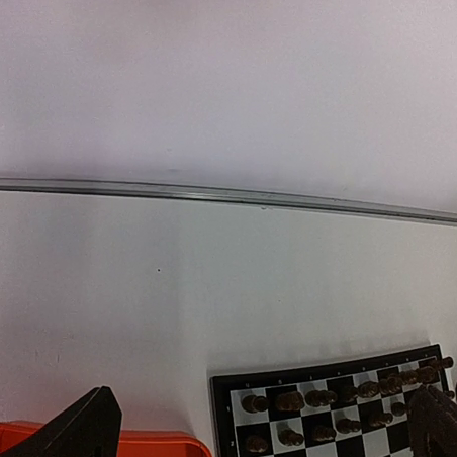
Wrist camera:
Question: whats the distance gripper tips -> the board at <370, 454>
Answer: Straight-line range from the fingertips to the board: 279 mm.

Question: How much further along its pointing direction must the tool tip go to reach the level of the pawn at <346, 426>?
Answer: The pawn at <346, 426> lies ahead of the gripper tips, along the gripper axis, by 120 mm.

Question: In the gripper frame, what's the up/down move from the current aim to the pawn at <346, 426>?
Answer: The vertical component of the pawn at <346, 426>'s offset from the gripper axis, in the wrist image, is 197 mm down.

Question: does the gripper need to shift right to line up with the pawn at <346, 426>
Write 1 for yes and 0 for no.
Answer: 1

